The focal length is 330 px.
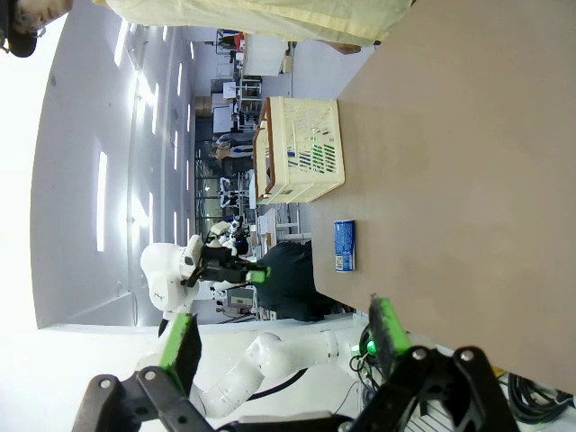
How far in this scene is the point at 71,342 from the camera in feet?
5.405

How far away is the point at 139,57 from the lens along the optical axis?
145.42 inches

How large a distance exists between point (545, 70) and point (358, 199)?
0.572 metres

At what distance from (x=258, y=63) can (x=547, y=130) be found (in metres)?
5.207

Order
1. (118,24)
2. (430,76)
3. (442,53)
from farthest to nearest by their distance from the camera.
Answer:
(118,24) → (430,76) → (442,53)

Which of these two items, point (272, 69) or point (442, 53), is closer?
point (442, 53)

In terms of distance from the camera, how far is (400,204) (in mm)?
605

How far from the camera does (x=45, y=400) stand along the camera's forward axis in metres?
1.534

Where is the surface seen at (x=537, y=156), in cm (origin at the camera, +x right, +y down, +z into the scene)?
(28.2, -7.4, 28.6)

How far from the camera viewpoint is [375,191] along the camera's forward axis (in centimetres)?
70.8

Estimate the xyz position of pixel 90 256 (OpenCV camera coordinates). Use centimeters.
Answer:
(-185.9, 33.0, 264.6)

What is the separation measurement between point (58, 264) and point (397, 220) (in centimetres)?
255.6

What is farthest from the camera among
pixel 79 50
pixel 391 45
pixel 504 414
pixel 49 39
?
pixel 79 50

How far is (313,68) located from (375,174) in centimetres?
349.9

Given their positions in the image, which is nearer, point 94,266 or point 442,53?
point 442,53

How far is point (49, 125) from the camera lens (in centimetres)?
197.8

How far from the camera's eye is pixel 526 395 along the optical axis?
0.359 m

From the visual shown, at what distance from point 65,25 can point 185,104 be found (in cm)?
308.7

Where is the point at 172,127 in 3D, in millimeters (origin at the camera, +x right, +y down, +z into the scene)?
(-1871, -1520, 4853)

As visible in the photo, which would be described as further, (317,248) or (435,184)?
(317,248)

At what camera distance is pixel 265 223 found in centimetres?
333.3

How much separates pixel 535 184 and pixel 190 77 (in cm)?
574.6

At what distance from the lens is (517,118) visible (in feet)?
1.013
